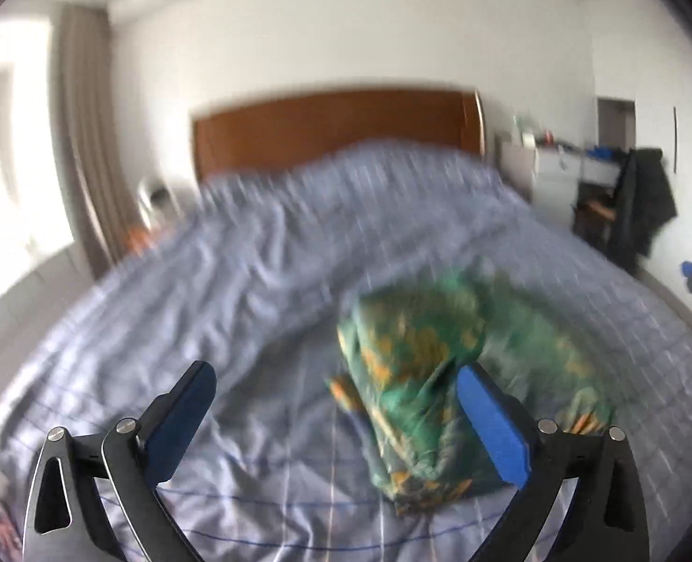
At what distance from the camera does the spot at <95, 239> appear (m)? Return JSON. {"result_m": 1.42}
Estimate the camera's range to the spot at <416, 349>. In m, please. Return JSON. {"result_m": 0.25}
By what amount is the spot at <260, 43> deeper than the spot at <365, 233> (m)? Return JSON. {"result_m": 0.42}
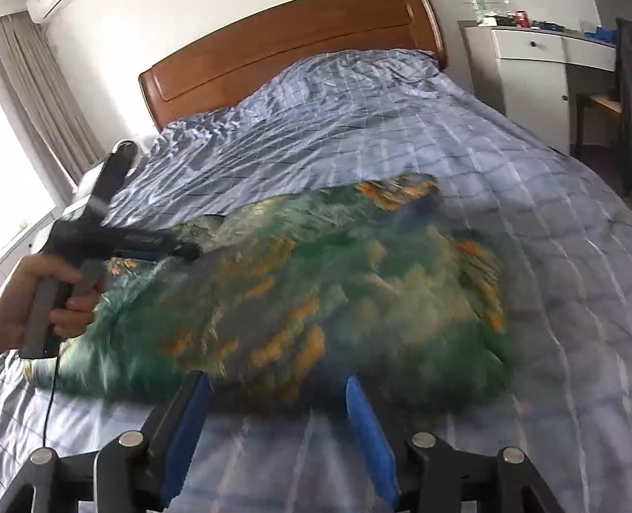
At what distance from the camera does the spot at <219, 339> appear (m)? Return JSON. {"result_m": 0.22}
Estimate the camera's range to the spot at <385, 146>. In m, please. Return JSON. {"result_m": 0.64}
By what amount is the spot at <141, 213> deeper than the spot at <87, 265> (m)? Return JSON. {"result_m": 0.53}
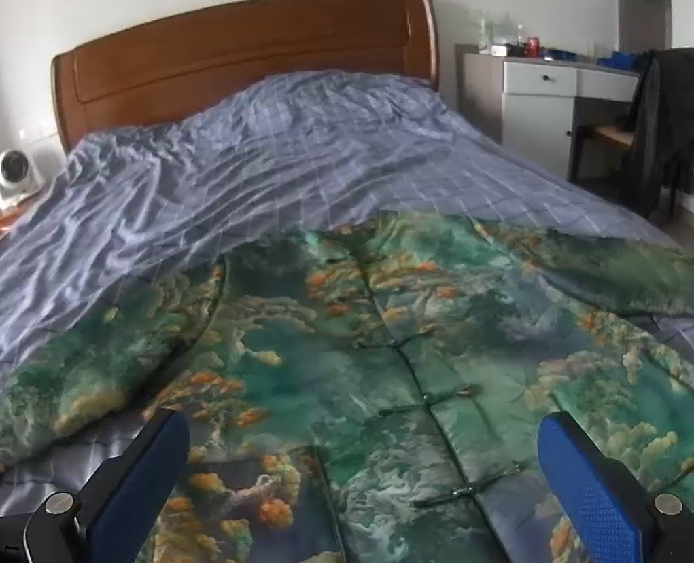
At what distance from the camera does the spot at <646, 8> appear (m)? Return JSON. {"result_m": 1.74}
Estimate the camera's range to the spot at <654, 318>. In m, please. Return JSON. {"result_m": 0.43}
